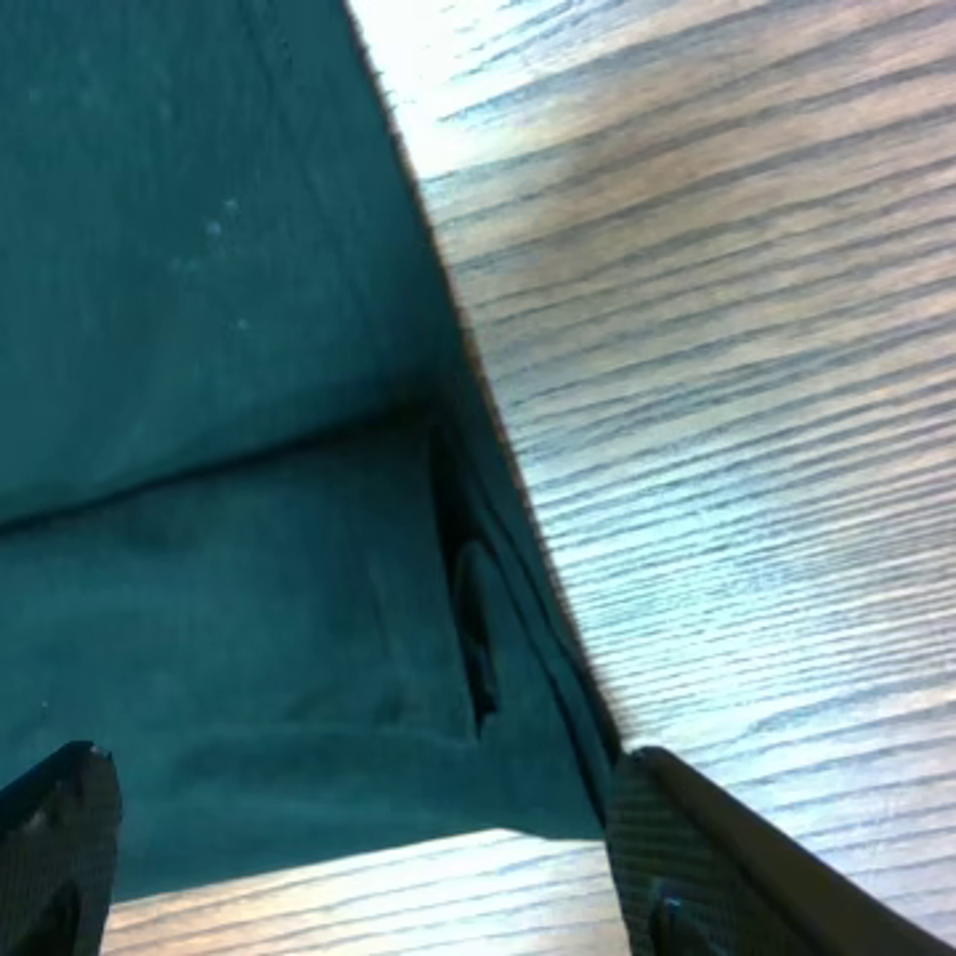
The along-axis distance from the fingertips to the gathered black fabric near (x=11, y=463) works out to 12.9 centimeters.
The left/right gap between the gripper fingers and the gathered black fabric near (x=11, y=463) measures 9.0 centimeters to the left.
